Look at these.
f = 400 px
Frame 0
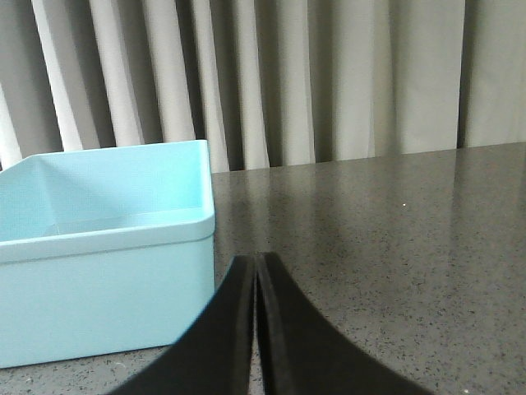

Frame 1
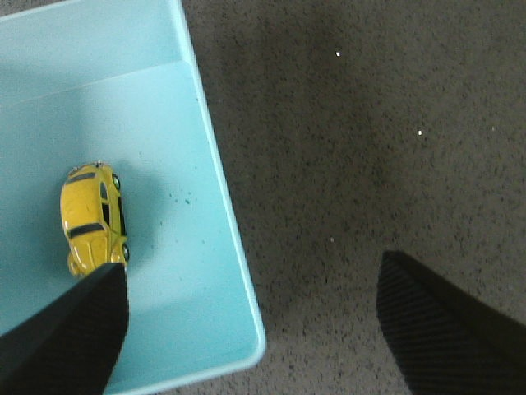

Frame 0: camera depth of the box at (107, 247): 27 cm
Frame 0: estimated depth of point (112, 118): 73 cm
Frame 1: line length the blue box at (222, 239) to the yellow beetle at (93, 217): 11 cm
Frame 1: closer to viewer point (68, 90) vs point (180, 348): point (180, 348)
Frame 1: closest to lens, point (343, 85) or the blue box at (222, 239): the blue box at (222, 239)
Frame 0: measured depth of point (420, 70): 73 cm
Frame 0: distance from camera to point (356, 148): 78 cm
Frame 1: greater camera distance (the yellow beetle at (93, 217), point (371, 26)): point (371, 26)
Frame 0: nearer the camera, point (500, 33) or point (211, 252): point (211, 252)
